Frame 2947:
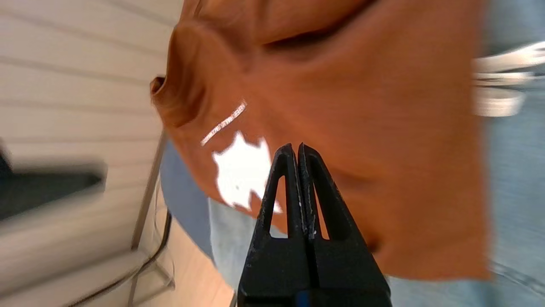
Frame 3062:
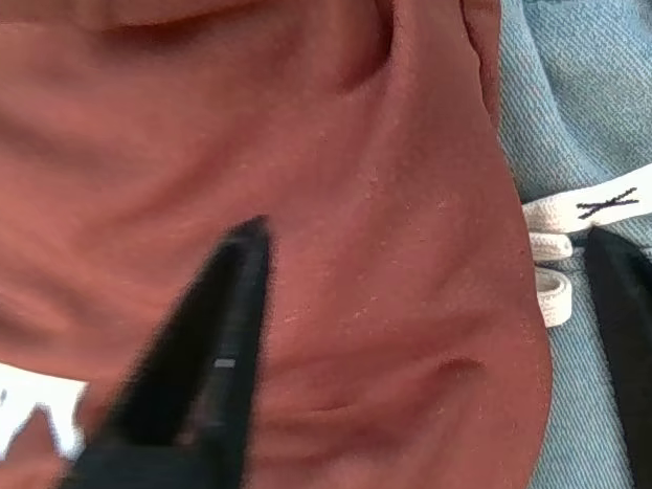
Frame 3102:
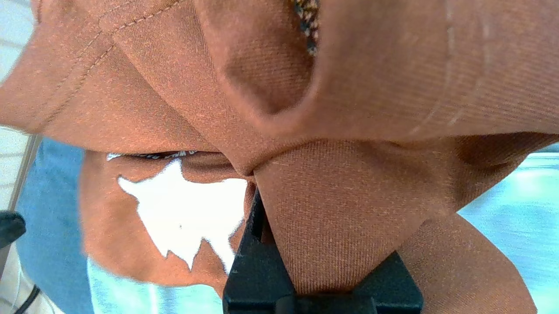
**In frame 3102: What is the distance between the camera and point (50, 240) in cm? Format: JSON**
{"value_cm": 28.8}

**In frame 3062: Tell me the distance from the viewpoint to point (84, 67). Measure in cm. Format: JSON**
{"value_cm": 17.0}

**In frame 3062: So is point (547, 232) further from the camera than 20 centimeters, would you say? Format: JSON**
{"value": false}

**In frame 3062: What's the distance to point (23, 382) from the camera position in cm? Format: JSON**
{"value_cm": 22.2}

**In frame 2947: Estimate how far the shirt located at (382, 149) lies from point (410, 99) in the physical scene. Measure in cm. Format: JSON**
{"value_cm": 3.3}

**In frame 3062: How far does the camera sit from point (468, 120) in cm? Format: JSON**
{"value_cm": 14.5}

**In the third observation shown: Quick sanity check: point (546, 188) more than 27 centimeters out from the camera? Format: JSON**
{"value": false}

